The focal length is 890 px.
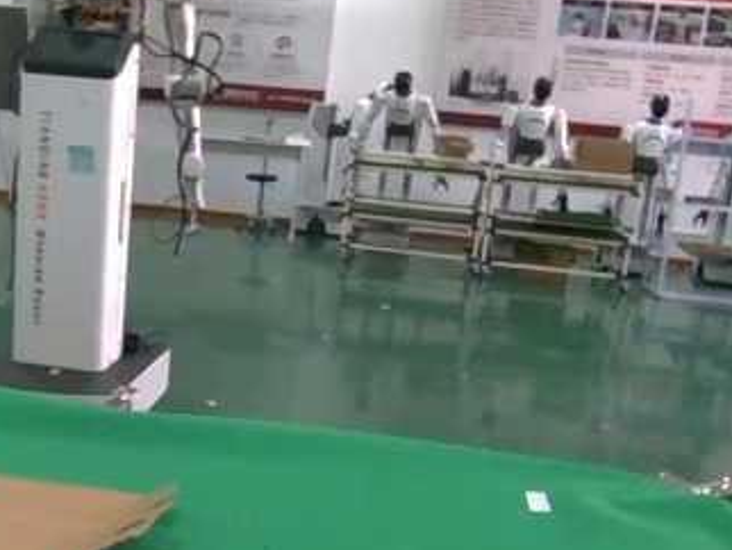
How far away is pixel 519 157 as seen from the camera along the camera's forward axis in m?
6.808

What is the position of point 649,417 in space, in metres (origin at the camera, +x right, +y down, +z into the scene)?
(1.118, 0.577, 3.714)

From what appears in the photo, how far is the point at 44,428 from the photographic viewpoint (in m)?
0.731

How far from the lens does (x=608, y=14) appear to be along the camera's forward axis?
22.561 ft

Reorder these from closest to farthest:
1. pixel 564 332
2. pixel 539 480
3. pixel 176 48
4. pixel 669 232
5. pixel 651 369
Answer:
pixel 539 480 < pixel 176 48 < pixel 651 369 < pixel 564 332 < pixel 669 232

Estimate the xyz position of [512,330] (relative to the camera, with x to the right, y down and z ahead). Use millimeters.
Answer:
(757, 304, 4856)

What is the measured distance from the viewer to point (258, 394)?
340.9 cm

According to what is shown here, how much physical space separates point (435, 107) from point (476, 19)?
67.7 centimetres

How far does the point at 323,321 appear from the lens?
15.071 ft

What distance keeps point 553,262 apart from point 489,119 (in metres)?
1.179

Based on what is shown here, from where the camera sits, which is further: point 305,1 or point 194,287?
point 305,1

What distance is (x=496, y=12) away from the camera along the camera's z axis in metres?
6.865

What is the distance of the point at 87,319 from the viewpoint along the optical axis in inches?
97.25

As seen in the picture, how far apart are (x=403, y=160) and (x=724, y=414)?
10.883ft

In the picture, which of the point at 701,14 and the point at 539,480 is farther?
the point at 701,14

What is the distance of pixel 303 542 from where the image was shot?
1.936 ft

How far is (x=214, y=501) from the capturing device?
637 mm

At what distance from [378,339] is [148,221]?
2500 millimetres

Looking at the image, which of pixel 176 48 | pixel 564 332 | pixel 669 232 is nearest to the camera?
pixel 176 48

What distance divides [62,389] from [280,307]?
8.042ft

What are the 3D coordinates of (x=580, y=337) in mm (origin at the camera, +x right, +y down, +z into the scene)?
(1104, 338, 4853)

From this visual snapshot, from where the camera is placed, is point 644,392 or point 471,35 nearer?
point 644,392

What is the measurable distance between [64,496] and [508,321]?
4.521 metres
